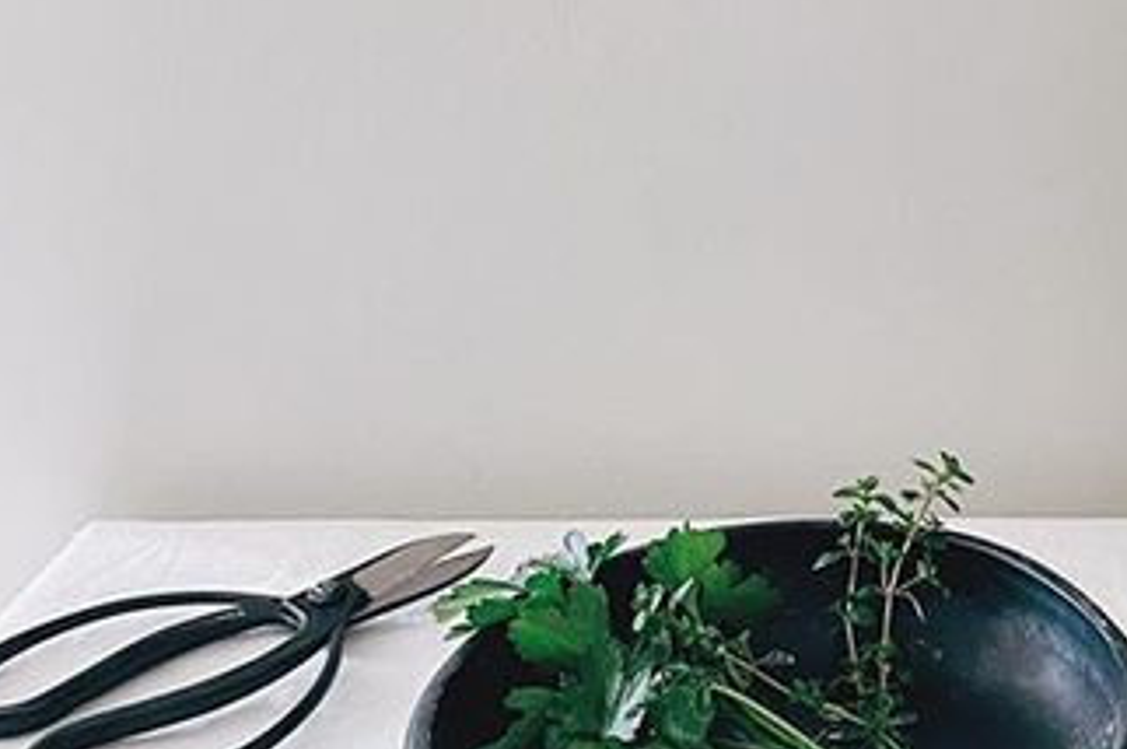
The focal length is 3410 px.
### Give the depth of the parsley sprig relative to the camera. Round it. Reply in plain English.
Maybe 85 cm.

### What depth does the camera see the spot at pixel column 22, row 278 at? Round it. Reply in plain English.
I'd estimate 104 cm.

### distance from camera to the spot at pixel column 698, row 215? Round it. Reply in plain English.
104 cm from the camera.

